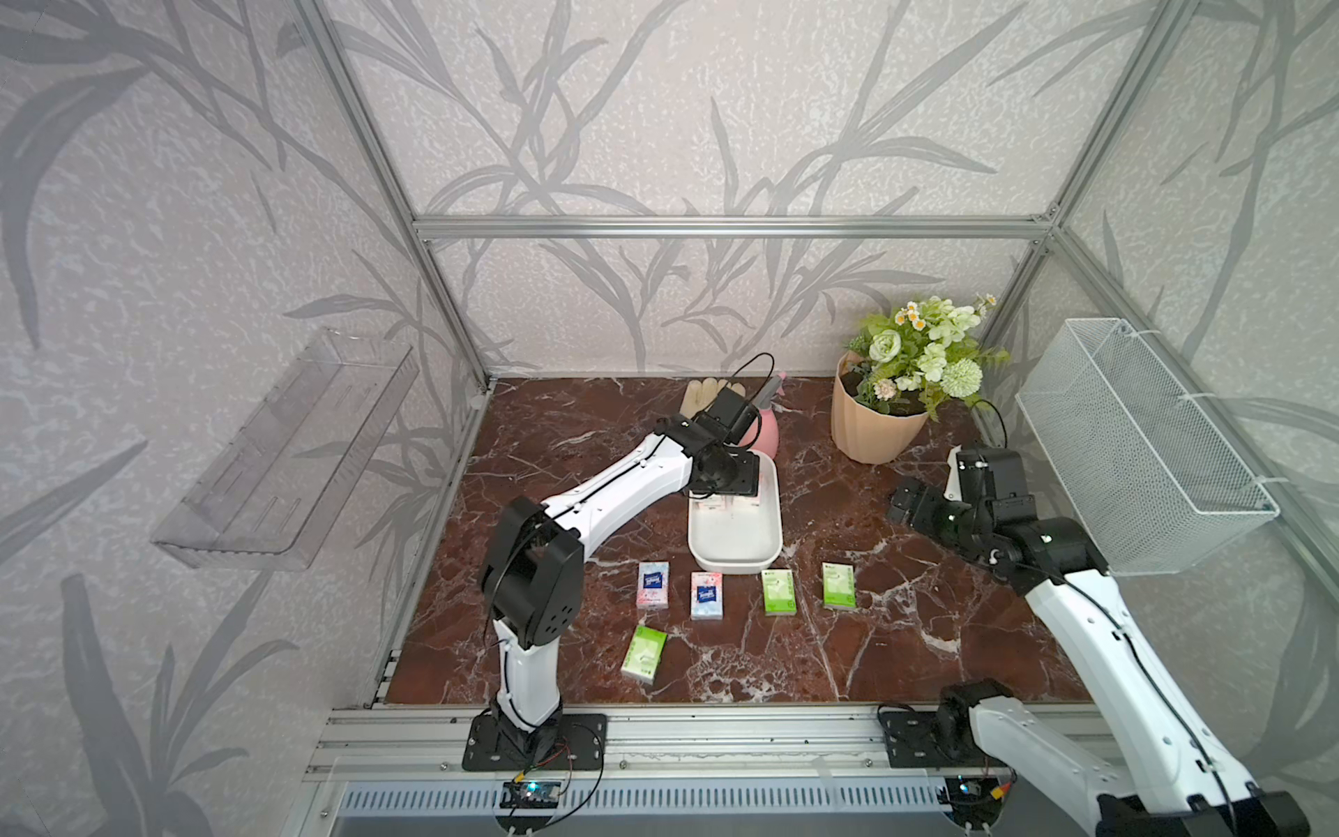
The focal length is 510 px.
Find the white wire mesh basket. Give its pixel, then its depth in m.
(1137, 462), 0.651 m
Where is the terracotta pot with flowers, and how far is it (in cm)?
(904, 365), 87.5 cm
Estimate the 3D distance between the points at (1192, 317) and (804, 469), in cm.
63.8
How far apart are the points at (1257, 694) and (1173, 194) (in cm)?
67.3
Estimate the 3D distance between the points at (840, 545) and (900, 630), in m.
0.17
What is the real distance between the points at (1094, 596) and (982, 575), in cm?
48.7
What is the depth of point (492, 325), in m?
1.15
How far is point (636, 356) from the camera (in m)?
1.24
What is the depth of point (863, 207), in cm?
95.9
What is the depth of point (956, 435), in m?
1.12
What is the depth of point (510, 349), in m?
1.22
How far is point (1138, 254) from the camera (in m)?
0.80
